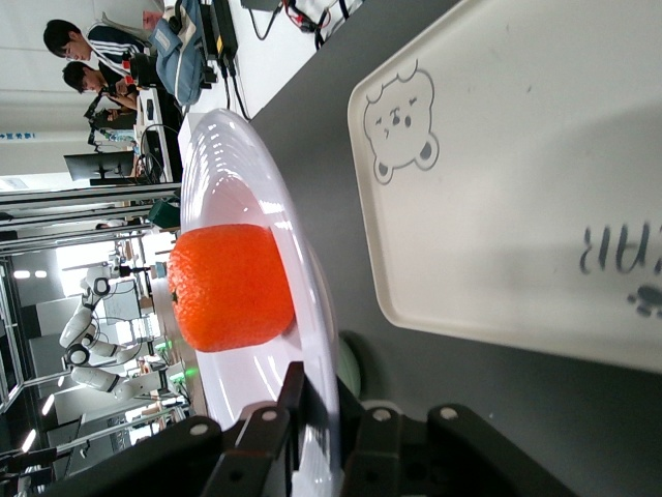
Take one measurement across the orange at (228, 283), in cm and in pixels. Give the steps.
Actual span ~ 6.0 cm
Edge pixels: (217, 226), (241, 345)
Apparent span = sqrt((241 - 217)**2 + (345 - 226)**2) = 121 px
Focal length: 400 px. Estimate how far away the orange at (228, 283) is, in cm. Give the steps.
Distance = focal length * actual span / apparent span = 400 * 6.0 / 121 = 19.8 cm
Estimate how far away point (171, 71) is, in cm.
106.4
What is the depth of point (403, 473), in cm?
10.2
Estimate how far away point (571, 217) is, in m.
0.263
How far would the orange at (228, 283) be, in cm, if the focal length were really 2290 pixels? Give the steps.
Distance = focal length * actual span / apparent span = 2290 * 6.0 / 121 = 113.6 cm
